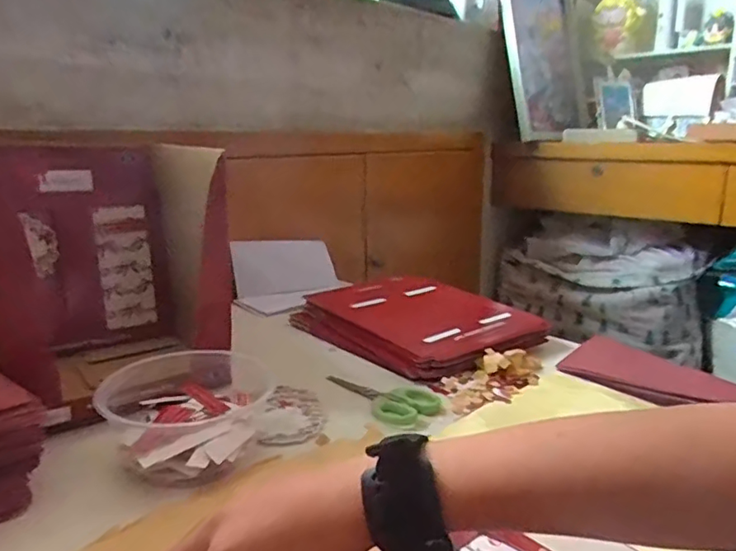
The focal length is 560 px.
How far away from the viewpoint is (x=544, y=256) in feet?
4.818

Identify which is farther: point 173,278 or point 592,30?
point 592,30

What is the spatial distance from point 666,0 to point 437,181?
32.03 inches

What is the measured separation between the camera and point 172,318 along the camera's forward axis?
0.727m

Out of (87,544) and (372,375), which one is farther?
(372,375)

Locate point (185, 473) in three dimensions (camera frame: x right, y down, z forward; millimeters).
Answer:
(-135, 146, 412)

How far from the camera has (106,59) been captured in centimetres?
72.4

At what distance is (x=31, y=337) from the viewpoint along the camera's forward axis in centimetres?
66.3

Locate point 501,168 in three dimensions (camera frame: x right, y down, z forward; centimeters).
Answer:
(34.7, -27.8, 145.4)

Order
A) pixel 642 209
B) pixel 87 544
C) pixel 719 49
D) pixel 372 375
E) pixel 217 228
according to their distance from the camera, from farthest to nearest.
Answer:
1. pixel 719 49
2. pixel 642 209
3. pixel 372 375
4. pixel 217 228
5. pixel 87 544

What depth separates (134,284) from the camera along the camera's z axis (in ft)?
2.189

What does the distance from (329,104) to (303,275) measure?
37.1 cm

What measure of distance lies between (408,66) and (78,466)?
3.403 ft

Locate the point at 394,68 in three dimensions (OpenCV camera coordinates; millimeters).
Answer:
(57, -443, 1194)

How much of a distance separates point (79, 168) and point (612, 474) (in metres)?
0.627

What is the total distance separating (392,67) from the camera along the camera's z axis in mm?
1187

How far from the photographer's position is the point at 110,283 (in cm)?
65.9

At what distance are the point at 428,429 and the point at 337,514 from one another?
0.807 ft

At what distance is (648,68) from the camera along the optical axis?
1641 millimetres

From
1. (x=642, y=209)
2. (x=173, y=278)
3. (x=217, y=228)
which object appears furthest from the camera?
(x=642, y=209)

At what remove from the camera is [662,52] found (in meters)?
1.565

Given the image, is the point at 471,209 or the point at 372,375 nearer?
the point at 372,375

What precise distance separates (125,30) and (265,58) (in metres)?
0.231
